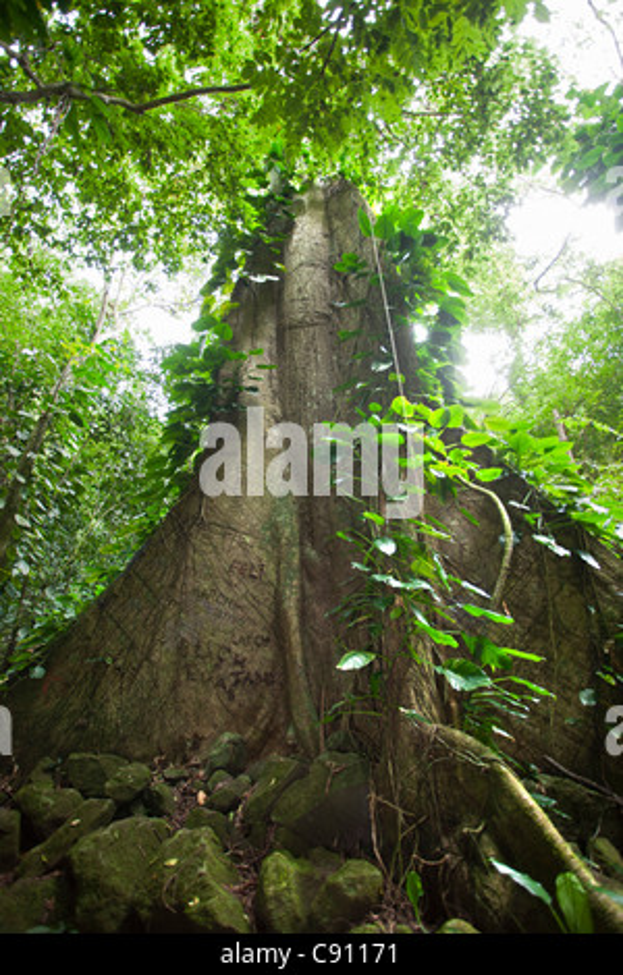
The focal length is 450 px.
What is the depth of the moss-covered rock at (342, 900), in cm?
126.9
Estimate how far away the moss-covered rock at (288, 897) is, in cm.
133.3
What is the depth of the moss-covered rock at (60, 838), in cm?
155.4
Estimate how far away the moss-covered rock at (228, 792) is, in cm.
177.7
